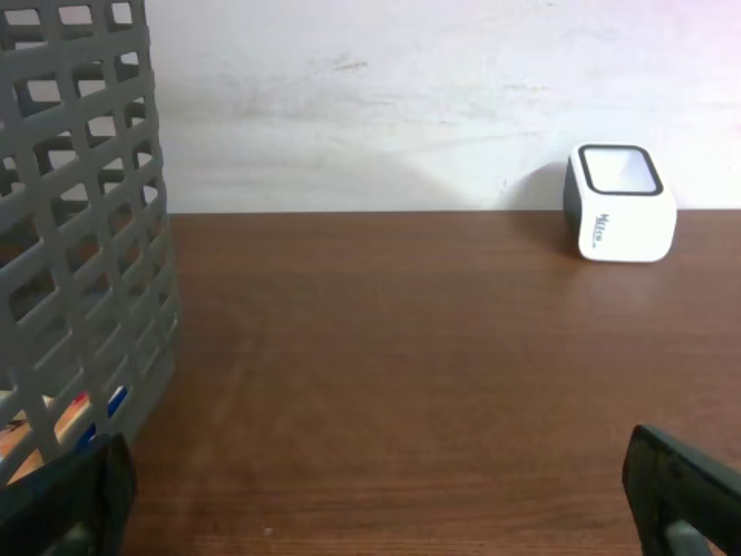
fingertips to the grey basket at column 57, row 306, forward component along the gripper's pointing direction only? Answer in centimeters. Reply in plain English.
Roughly 11.8 cm ahead of the tips.
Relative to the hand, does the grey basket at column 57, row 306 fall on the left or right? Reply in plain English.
Left, that's it.
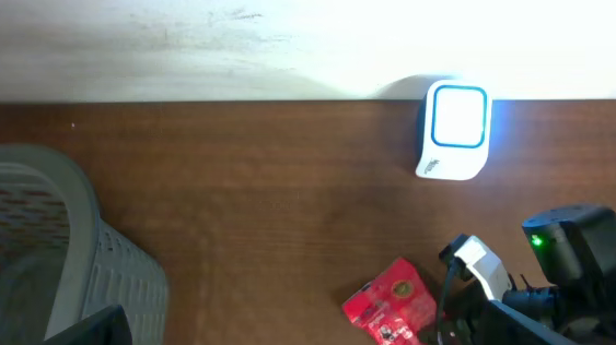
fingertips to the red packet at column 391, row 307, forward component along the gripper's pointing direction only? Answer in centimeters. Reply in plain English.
Roughly 27.7 cm ahead of the tips.
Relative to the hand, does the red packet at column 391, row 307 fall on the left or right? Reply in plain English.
Right, that's it.
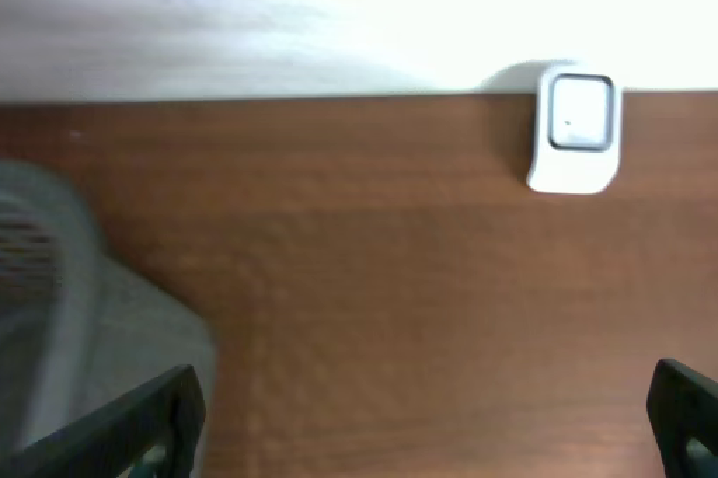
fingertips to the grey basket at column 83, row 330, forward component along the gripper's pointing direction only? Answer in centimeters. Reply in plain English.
Roughly 9.7 cm ahead of the tips.
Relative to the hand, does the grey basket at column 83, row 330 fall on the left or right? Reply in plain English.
Left, that's it.
